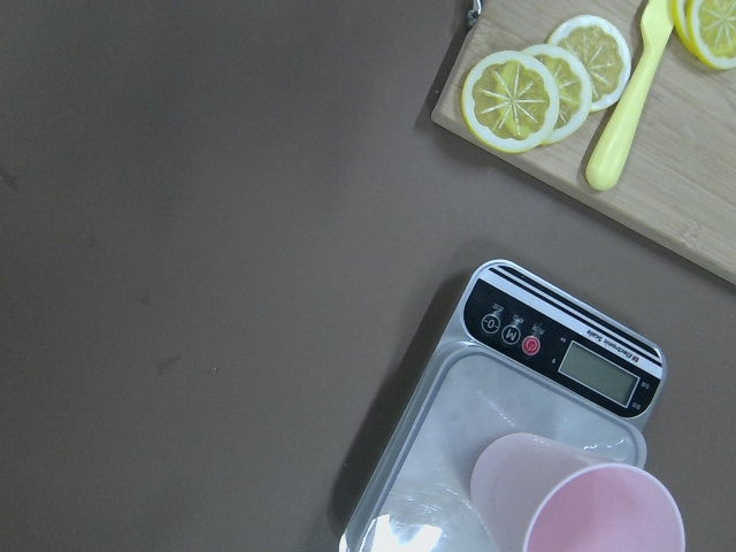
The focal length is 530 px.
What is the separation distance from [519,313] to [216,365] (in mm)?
181

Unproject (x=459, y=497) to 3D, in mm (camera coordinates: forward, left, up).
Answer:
(299, -51, -122)

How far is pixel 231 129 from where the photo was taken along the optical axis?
1.010 feet

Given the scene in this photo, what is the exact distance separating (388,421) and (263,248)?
12.9 cm

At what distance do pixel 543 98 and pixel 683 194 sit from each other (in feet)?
0.387

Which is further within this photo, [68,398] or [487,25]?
[487,25]

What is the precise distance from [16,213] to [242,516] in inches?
8.34

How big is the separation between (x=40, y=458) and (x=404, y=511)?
0.663ft

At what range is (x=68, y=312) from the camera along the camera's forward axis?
294 millimetres

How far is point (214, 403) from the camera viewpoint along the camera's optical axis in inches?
12.20

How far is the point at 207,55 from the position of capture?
304 millimetres

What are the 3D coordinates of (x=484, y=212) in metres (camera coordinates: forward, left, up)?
(0.338, -0.073, 0.042)

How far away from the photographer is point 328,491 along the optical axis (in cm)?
32.4

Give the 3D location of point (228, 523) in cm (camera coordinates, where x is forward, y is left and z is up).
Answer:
(31.3, 8.2, -14.3)

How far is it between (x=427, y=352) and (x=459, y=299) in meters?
0.042

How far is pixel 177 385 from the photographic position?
12.04 inches

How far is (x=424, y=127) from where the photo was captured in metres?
0.329

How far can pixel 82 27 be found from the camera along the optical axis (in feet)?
0.957

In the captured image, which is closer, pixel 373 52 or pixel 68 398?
pixel 68 398

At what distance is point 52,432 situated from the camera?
29.4 cm
